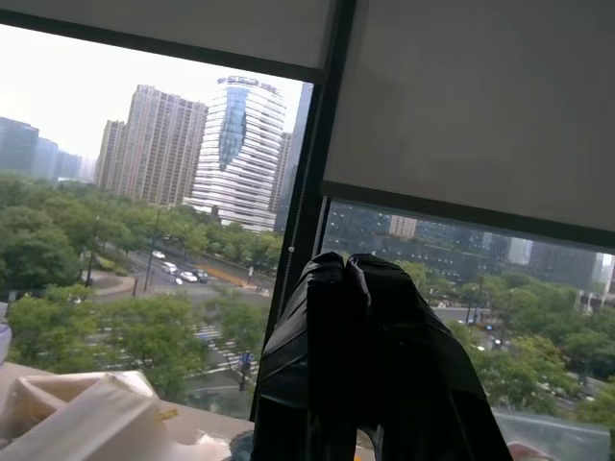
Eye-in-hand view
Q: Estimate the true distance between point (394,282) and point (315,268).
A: Approximately 0.018m.
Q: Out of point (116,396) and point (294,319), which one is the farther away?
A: Point (116,396) is deeper.
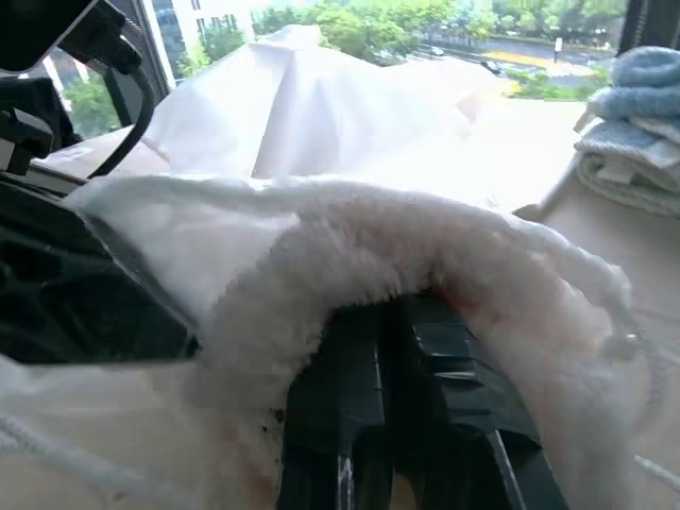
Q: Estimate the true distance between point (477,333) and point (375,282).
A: Approximately 0.023m.
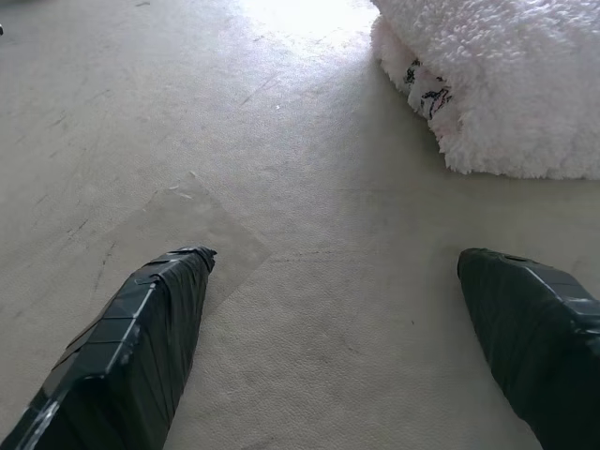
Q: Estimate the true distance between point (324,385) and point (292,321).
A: Approximately 0.017m.
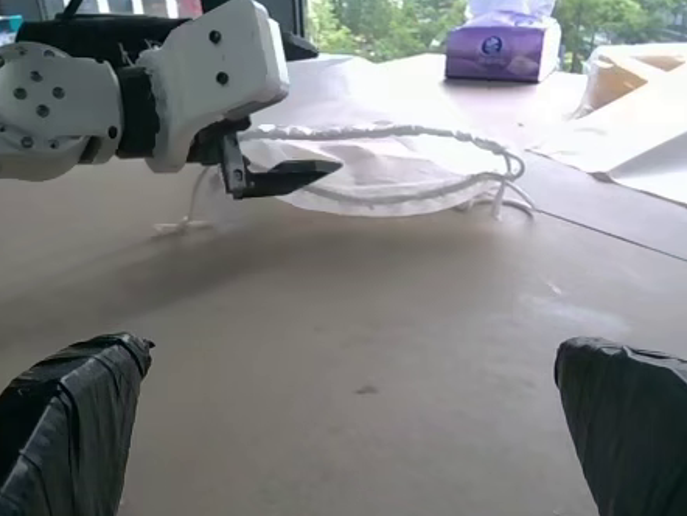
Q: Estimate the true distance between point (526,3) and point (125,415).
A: Approximately 0.784m.
